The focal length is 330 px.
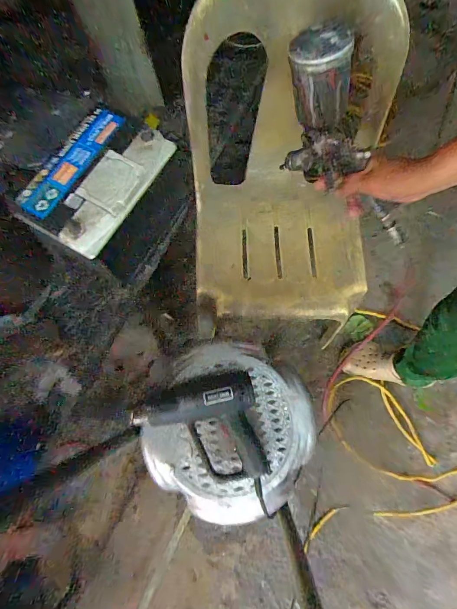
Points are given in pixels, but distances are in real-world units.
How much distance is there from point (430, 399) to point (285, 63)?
3.394 feet

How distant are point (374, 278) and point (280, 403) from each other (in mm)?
751

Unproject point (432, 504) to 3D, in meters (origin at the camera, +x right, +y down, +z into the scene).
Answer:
(0.605, 0.594, 0.984)

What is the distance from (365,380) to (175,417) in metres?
0.71

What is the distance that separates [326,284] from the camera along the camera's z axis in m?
0.75

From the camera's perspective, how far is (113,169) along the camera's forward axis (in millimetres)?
567

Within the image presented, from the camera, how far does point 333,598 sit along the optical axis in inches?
36.05

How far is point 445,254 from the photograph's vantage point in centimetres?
115.0

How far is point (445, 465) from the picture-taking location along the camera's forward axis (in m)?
1.00

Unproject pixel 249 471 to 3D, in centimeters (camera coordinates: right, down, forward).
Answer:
(3.6, 28.1, 55.6)

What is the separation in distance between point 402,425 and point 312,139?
3.000ft

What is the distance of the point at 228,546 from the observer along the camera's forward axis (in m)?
0.96

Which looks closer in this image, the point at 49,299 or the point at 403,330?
the point at 49,299

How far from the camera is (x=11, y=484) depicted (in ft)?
3.00

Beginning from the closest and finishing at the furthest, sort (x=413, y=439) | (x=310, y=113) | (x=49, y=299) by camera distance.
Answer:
(x=310, y=113), (x=49, y=299), (x=413, y=439)

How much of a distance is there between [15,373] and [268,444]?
0.52 m

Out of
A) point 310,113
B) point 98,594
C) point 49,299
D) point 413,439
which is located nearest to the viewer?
point 310,113

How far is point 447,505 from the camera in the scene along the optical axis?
0.98 metres

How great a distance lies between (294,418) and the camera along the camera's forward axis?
0.62 m

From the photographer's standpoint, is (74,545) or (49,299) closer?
(49,299)

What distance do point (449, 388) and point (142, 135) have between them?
1153mm

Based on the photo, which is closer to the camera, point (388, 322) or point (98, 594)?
point (98, 594)

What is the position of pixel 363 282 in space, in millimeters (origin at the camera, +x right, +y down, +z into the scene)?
(303, -50, 742)
